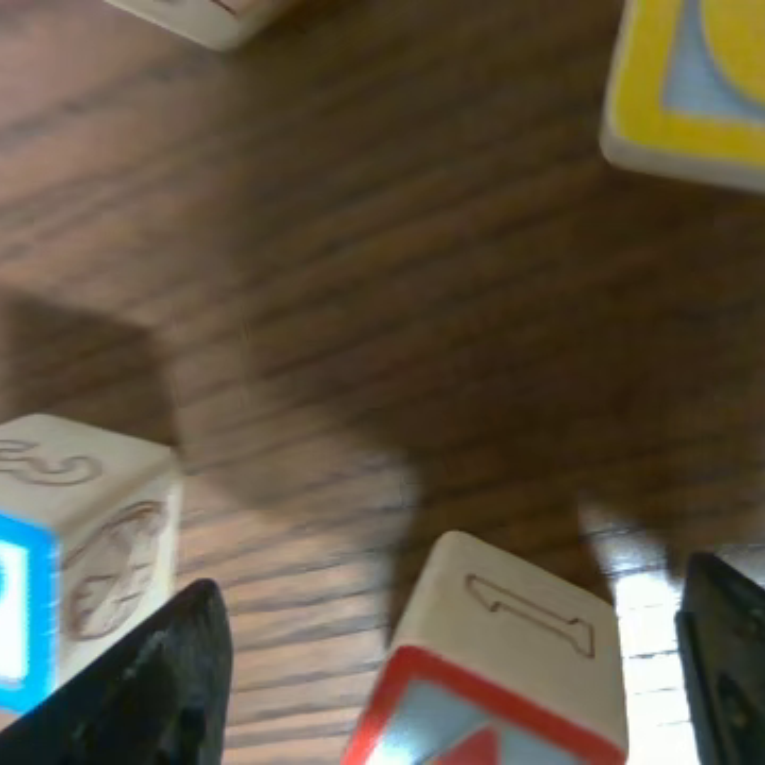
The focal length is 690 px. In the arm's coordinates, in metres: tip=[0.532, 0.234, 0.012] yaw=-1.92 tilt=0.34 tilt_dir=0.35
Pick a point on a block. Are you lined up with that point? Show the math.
Block: pixel (500, 691)
Going straight down, the gripper lands at: (434, 632)
Error right in the picture ≈ 0.011 m
Error up in the picture ≈ 0.003 m
Picture right, in the arm's axes = (cos(yaw), sin(yaw)) = (cos(-1.92), sin(-1.92)) = (-0.342, -0.940)
Picture up, in the arm's axes = (-sin(yaw), cos(yaw)) = (0.940, -0.342)
Move = error right * picture right + error up * picture up = 0.011 * (-0.342, -0.940) + 0.003 * (0.940, -0.342) = (-0.001, -0.011) m
New position = tip + move = (0.532, 0.234) + (-0.001, -0.011) = (0.531, 0.223) m
Length of the move = sqrt((-0.001)^2 + (-0.011)^2) = 0.011 m
Lined up (within 0.02 m)? 0.011 < 0.02, so yes
